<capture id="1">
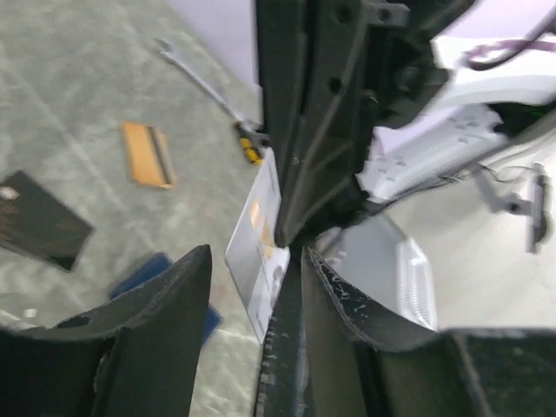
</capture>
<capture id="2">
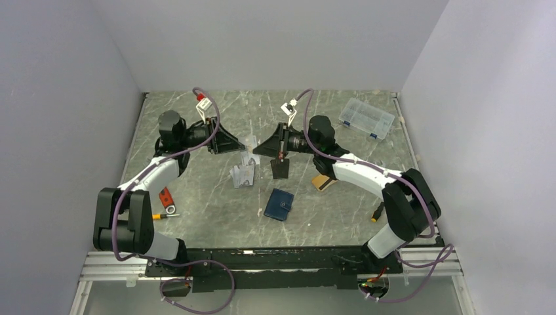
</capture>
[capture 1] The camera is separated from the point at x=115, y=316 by 8 cm.
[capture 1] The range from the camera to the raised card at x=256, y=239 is 15 cm.
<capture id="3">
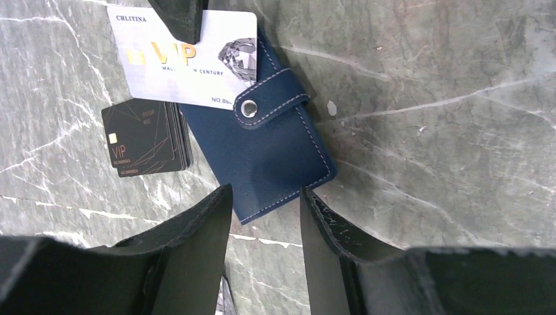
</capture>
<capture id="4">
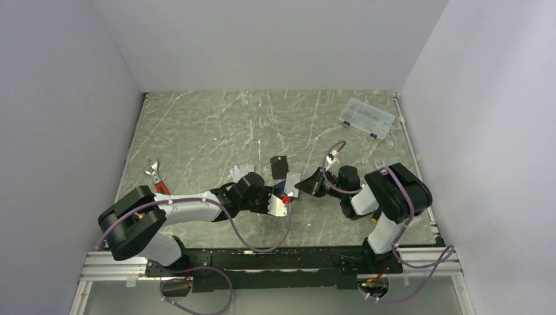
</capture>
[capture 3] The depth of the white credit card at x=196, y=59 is 16 cm.
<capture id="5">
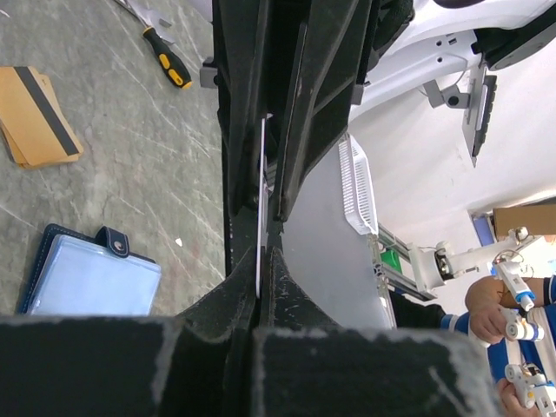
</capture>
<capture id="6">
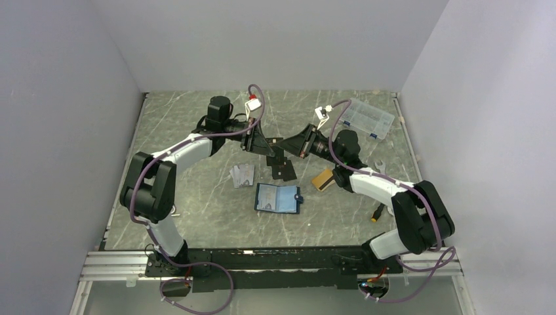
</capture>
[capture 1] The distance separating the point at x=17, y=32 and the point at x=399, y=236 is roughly 98 cm.
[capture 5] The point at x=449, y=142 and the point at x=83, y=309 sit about 160 cm from each other.
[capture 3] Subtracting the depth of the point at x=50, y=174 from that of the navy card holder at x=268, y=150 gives -17 cm.
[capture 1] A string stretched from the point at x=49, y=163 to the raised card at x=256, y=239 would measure 31 cm.
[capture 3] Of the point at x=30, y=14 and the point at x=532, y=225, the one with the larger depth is the point at x=30, y=14.
